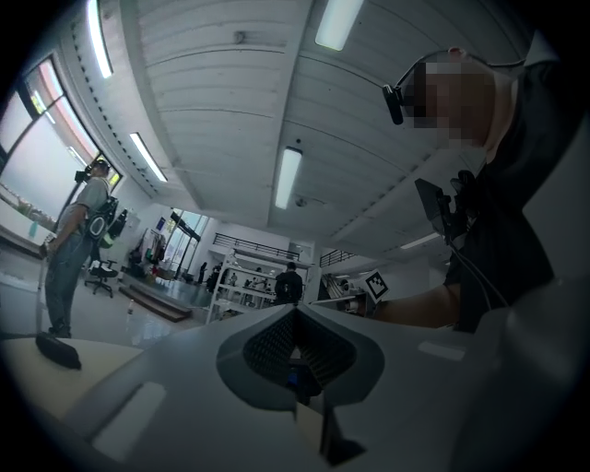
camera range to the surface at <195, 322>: 2.4 m
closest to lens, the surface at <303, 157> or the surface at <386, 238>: The surface at <303, 157>
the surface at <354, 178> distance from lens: 2.0 m
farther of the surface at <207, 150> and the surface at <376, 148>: The surface at <207, 150>
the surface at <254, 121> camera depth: 1.4 m
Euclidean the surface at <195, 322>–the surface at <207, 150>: 3.4 m
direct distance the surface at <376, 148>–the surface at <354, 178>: 0.6 m
